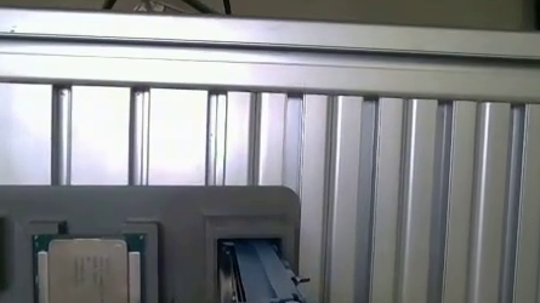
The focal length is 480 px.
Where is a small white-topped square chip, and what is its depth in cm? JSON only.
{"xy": [89, 268], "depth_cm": 23.1}
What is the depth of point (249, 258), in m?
0.200
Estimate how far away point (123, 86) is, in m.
0.253
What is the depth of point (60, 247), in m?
0.230
